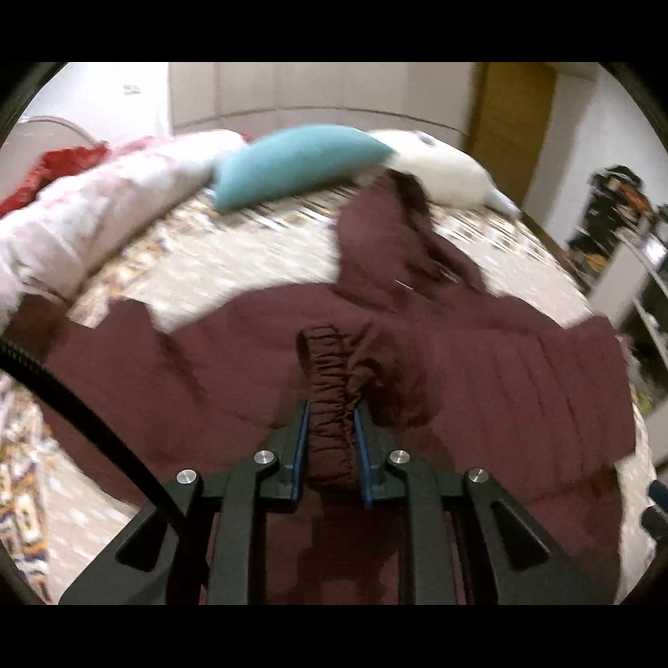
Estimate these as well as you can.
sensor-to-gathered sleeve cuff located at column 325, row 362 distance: 13.0 centimeters
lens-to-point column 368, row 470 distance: 7.3 centimeters
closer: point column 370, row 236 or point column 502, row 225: point column 370, row 236
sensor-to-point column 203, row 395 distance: 19.0 centimeters
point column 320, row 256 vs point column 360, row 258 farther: point column 320, row 256
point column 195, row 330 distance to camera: 22.1 centimeters
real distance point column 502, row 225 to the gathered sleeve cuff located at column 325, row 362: 73.6 centimeters
